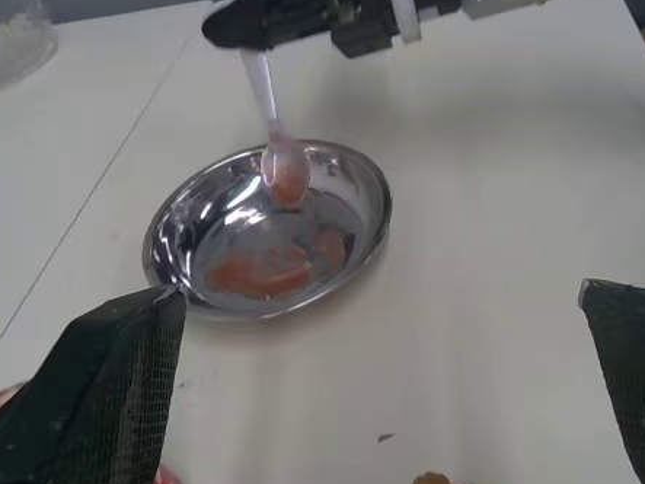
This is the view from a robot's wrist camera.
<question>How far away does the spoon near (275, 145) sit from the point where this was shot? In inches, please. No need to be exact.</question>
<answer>13 inches</answer>
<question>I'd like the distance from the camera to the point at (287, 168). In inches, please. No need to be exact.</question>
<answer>13 inches</answer>
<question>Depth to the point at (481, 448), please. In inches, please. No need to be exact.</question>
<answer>9 inches</answer>
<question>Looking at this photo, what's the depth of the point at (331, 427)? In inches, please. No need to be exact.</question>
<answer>10 inches</answer>
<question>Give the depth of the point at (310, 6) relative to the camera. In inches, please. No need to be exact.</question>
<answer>11 inches</answer>
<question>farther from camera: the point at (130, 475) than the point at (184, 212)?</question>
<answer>nope</answer>
